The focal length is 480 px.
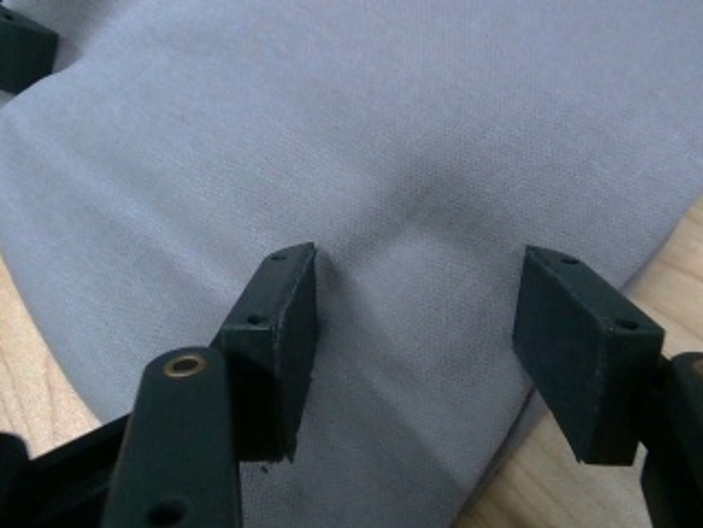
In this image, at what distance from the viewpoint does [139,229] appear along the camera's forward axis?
0.386ft

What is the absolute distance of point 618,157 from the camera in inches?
4.26

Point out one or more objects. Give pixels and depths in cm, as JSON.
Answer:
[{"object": "grey cloth", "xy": [400, 133], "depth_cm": 11.6}]

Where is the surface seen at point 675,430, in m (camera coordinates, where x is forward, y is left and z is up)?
(0.059, -0.041, -0.021)

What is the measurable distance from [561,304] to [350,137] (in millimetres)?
66

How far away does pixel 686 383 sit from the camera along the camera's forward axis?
61 millimetres

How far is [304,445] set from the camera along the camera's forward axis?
0.289 ft

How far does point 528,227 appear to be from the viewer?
0.10 meters

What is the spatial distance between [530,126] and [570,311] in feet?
0.18

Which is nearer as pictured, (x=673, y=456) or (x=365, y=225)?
(x=673, y=456)

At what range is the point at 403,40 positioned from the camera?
0.13 metres

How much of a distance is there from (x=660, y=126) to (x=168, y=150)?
124 mm

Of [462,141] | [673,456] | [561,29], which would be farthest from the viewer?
[561,29]

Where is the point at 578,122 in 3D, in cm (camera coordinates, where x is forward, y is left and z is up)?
(11.3, -5.5, 3.4)

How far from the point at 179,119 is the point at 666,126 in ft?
0.41

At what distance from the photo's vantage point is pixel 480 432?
0.09 m

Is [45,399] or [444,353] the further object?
[45,399]

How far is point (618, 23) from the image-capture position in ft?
0.44
